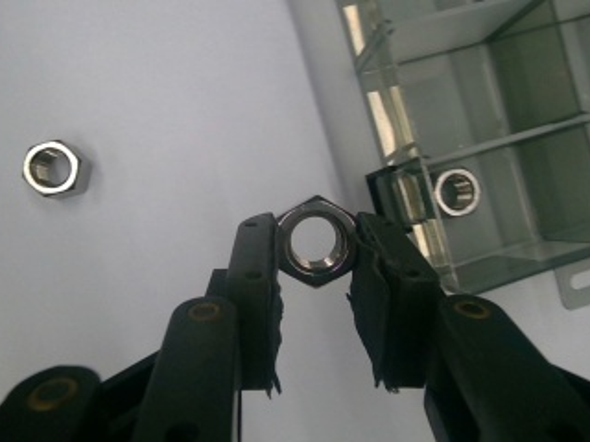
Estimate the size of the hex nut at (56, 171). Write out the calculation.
Physical span ≈ 2.2 cm
Edge pixels: (56, 140), (56, 197)
Span in pixels = 197 - 140 = 57 px
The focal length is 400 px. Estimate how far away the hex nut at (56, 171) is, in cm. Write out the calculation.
Depth = focal length · physical span / span in pixels = 400 · 2.2 / 57 = 15.4 cm
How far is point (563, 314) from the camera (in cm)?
18.7
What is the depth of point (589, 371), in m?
0.19
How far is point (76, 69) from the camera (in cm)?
16.6
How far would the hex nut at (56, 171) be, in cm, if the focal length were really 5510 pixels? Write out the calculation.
Depth = focal length · physical span / span in pixels = 5510 · 2.2 / 57 = 212.7 cm
